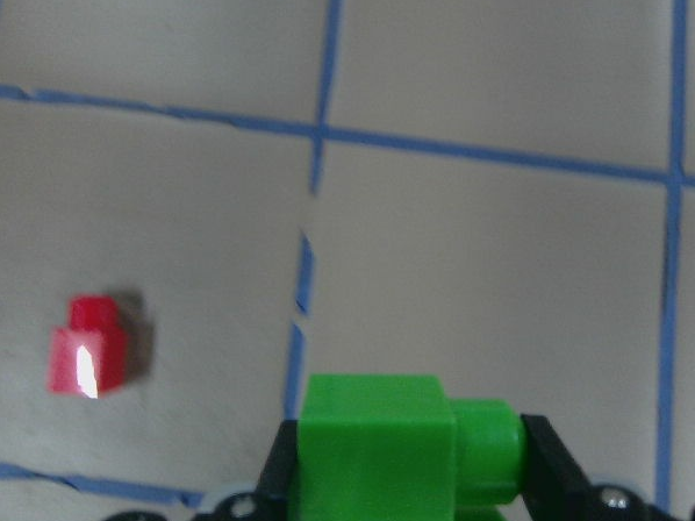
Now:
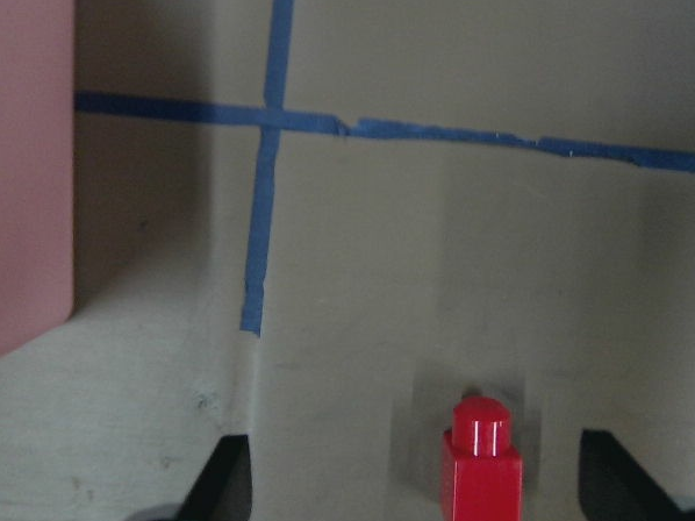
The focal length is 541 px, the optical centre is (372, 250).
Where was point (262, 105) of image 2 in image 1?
out of view
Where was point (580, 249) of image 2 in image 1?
[190, 187]
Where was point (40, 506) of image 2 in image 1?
out of view
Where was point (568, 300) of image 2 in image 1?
[179, 226]
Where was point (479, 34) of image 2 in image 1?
[126, 33]
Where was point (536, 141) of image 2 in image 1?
[161, 107]
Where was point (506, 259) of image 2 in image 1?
[132, 193]
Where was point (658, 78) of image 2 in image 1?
[257, 65]
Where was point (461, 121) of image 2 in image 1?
[108, 92]
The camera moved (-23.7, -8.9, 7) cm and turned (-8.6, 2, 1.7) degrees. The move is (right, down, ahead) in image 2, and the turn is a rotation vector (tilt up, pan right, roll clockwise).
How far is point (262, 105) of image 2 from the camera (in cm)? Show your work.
Same point in image 1: out of view, so can't triangulate
Depth by eye: about 26.2 cm
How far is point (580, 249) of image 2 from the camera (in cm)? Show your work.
Same point in image 1: (190, 187)
Lens distortion: small
With the camera's turn undone = (190, 187) rotated by (8.6, -2, -1.7) degrees = (160, 107)
Disparity in x = 160 - 580 = -420 px
Pixels from centre = 160 - 372 = -212 px
Depth = (focal length * move right - pixels from centre * move ahead) / disparity = (541 * (-23.7) - (-212) * 7) / (-420) = (-12821.7 - (-1484)) / (-420) = -11337.7 / (-420) = 27.0 cm
